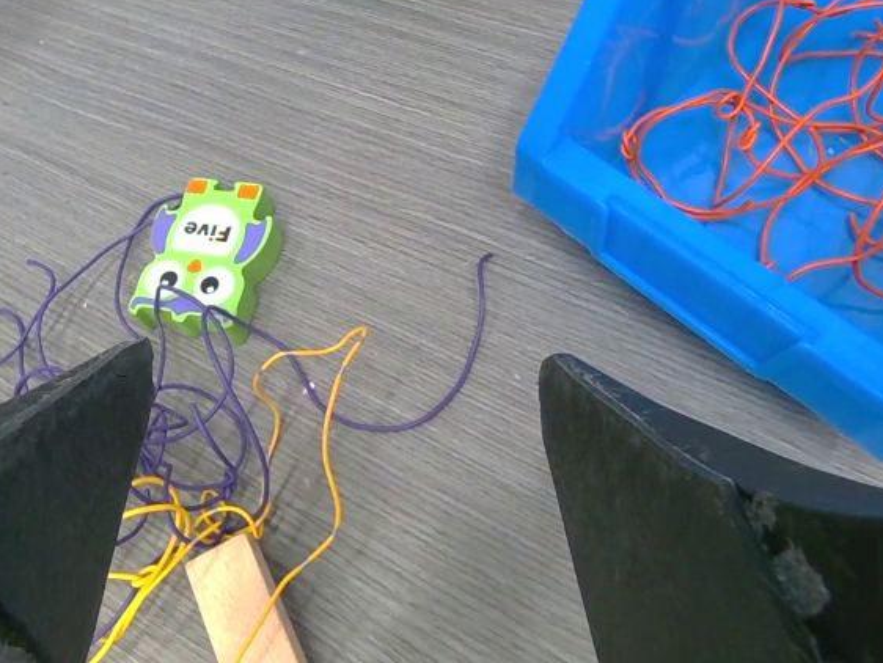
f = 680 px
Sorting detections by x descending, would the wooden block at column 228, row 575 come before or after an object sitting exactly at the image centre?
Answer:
After
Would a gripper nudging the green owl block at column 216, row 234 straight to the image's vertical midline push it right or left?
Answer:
Right
